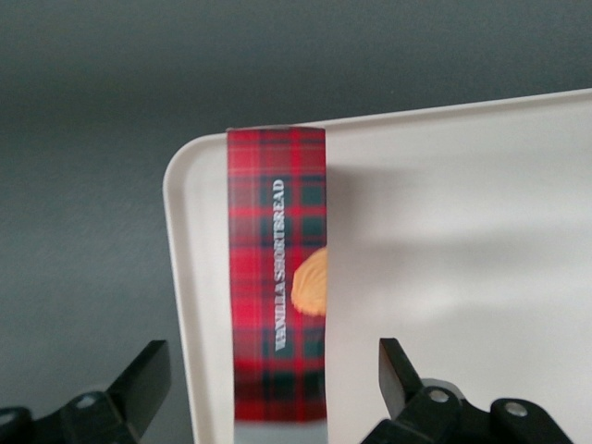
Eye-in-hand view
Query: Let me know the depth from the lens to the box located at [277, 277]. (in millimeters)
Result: 146 mm
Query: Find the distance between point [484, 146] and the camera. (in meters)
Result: 0.247 m
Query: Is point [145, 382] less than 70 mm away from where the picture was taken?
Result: nope
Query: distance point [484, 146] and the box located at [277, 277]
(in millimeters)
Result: 187 mm
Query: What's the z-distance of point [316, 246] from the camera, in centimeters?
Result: 14.5 cm
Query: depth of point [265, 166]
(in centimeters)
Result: 14.4 cm
